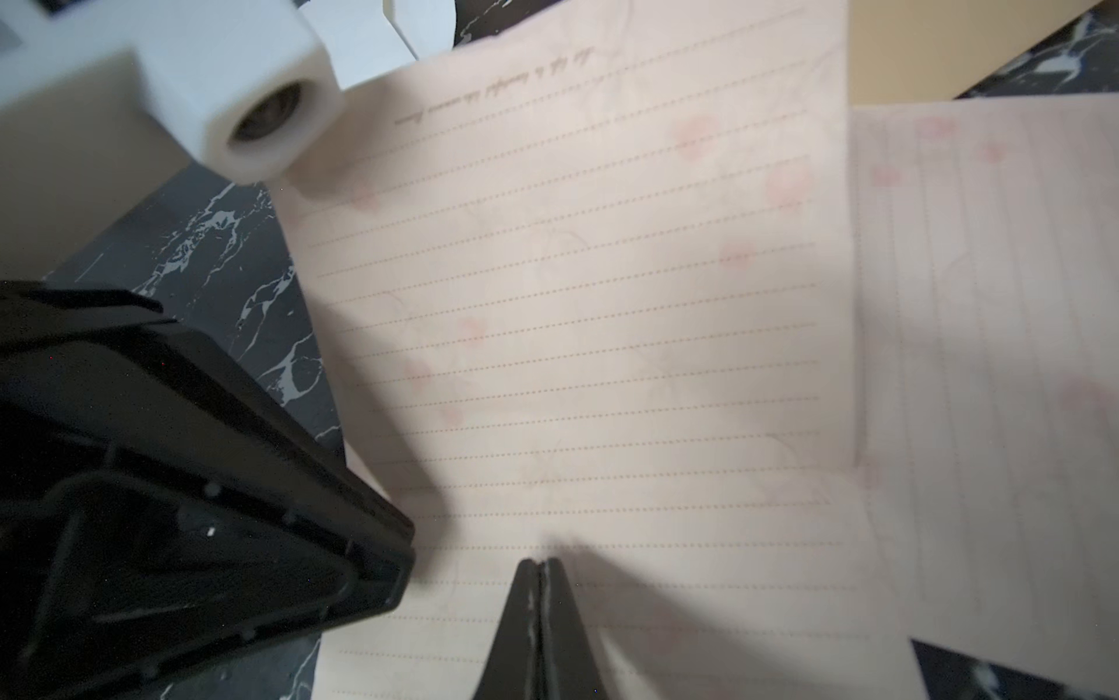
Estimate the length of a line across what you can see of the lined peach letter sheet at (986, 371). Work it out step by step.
Physical span ≈ 13.7 cm
Edge pixels: (986, 100), (986, 657)
Span in pixels = 657 - 100 = 557 px
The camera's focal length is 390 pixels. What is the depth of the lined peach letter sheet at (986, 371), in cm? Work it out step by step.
Depth = focal length * physical span / span in pixels = 390 * 13.7 / 557 = 9.6 cm
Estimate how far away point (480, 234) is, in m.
0.10
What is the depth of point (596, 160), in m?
0.09
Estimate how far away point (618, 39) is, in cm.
8.7
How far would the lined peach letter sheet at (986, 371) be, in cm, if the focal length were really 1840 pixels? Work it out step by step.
Depth = focal length * physical span / span in pixels = 1840 * 13.7 / 557 = 45.3 cm
